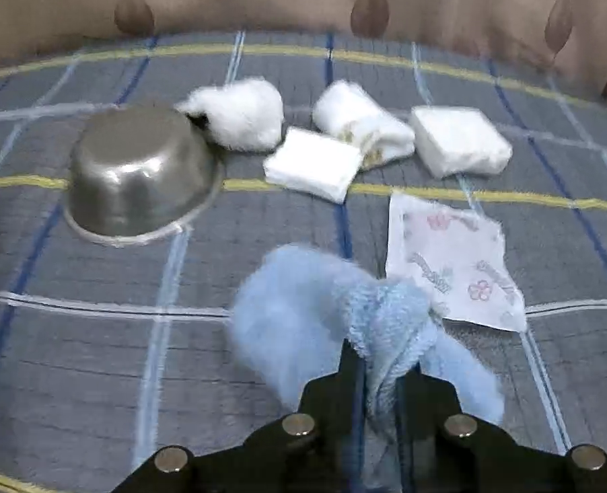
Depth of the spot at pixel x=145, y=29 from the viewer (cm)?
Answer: It's 41.8 centimetres away.
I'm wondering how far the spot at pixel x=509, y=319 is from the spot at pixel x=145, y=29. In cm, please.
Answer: It's about 47.6 centimetres.
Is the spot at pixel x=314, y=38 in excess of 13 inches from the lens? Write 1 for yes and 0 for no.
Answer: 1
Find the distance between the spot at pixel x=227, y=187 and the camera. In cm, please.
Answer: It's roughly 28.7 centimetres from the lens.
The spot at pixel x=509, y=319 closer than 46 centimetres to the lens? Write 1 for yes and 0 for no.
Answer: 1
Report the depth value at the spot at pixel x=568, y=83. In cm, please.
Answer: I'd estimate 47.5 centimetres.
